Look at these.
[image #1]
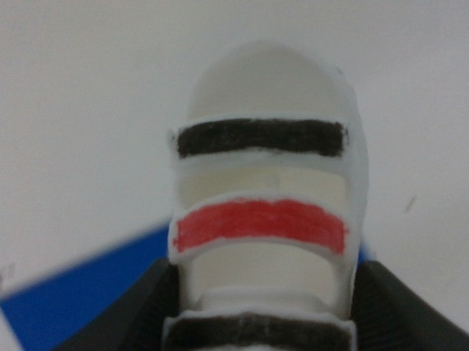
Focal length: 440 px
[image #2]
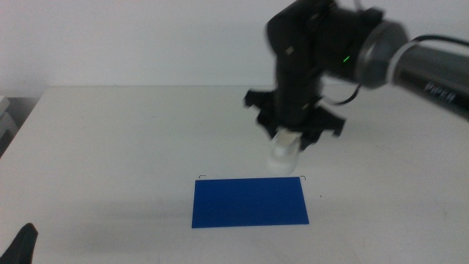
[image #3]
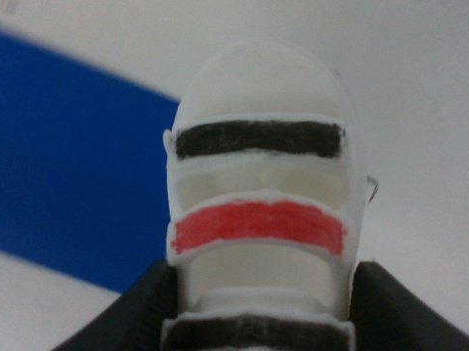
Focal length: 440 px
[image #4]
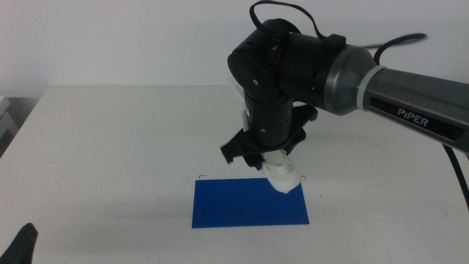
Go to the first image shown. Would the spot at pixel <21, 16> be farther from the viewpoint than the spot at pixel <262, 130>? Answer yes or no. yes
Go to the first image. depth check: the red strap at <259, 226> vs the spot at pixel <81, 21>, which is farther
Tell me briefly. The spot at pixel <81, 21> is deeper.
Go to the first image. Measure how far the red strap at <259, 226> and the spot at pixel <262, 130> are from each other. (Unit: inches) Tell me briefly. roughly 0.9 inches
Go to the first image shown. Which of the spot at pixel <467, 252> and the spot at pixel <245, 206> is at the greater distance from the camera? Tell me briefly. The farther one is the spot at pixel <467, 252>.
